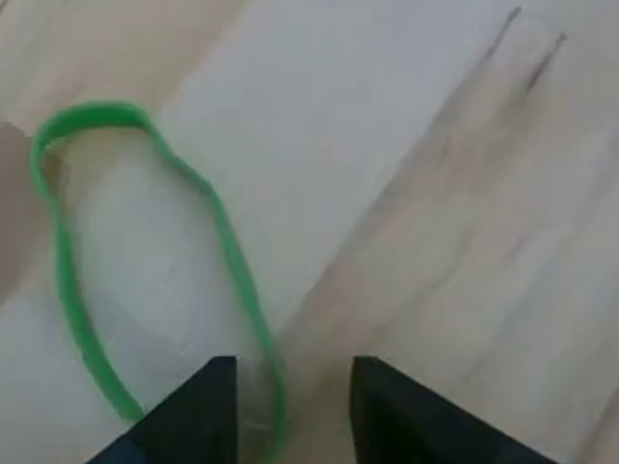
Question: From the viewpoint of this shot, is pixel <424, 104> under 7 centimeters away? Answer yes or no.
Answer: no

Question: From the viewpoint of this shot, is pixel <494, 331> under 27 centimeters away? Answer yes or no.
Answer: yes

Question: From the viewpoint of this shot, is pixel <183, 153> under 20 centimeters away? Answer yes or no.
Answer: yes

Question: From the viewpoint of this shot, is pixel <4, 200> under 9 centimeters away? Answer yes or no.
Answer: no

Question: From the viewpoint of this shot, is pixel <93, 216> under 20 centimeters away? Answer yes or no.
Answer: yes

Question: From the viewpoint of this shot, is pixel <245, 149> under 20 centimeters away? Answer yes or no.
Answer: yes

